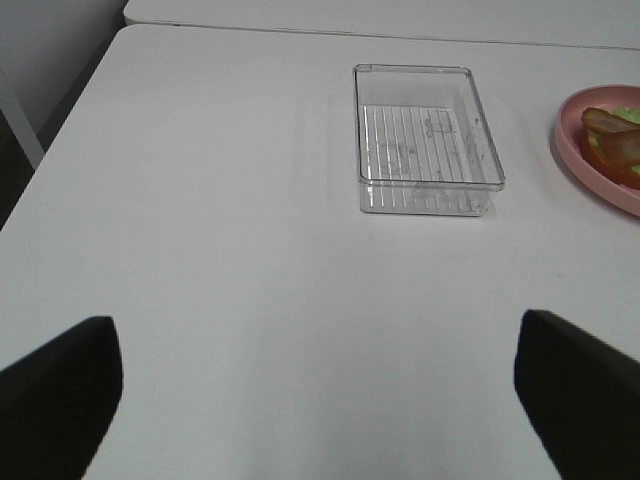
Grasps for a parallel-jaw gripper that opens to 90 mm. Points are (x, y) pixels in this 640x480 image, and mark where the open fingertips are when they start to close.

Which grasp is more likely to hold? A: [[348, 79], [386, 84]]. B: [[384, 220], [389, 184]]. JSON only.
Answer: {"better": "B", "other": "finger_hits_object"}

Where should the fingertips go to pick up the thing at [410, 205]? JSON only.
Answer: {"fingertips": [[448, 137], [493, 119]]}

